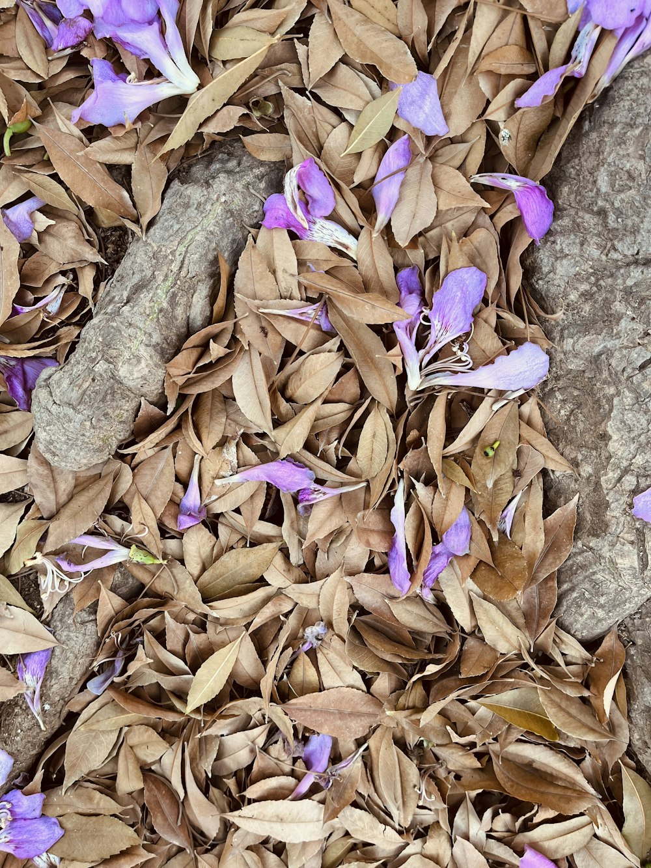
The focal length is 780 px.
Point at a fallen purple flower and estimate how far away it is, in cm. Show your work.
Location: (499, 372)
Edges: (420, 385), (549, 363)
Span in the image = √((549 - 420)² + (385 - 363)²) = 131 px
True span ≈ 6.2 cm
Distance from the camera = focal length · true span / span in the image = 780 · 6.2 / 131 = 36.9 cm
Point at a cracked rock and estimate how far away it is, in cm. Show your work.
Location: (152, 307)
Edges: (53, 463), (249, 155)
Span in the image = √((249 - 53)² + (463 - 155)²) = 365 px
True span ≈ 17.3 cm
Distance from the camera = focal length · true span / span in the image = 780 · 17.3 / 365 = 37.0 cm
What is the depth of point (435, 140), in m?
0.36
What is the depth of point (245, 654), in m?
0.40
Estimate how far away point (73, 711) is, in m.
0.41
